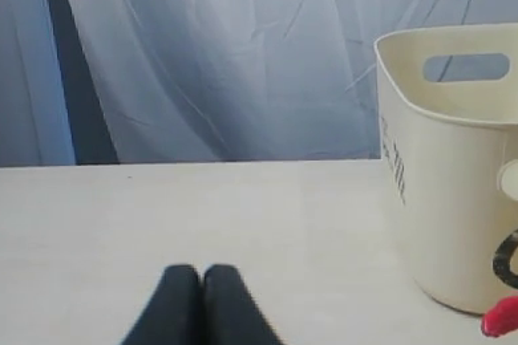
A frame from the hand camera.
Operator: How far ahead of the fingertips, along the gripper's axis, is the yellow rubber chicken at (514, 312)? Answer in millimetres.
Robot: 165 mm.
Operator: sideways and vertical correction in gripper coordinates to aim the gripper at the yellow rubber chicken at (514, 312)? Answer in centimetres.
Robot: Right 15.0 cm and down 11.8 cm.
